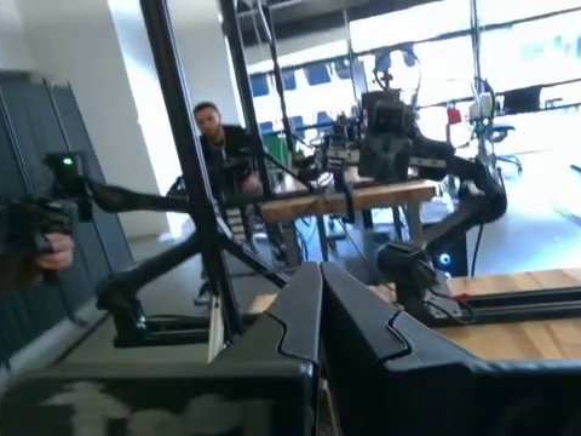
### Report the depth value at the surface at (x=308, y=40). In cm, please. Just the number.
453.2

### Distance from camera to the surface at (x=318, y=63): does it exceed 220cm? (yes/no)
yes

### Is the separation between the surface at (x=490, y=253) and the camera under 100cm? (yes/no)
no

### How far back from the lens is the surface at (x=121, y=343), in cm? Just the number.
85.1

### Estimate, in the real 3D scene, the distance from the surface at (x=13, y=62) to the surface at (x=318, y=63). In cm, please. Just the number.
304.3

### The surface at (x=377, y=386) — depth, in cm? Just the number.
6.6

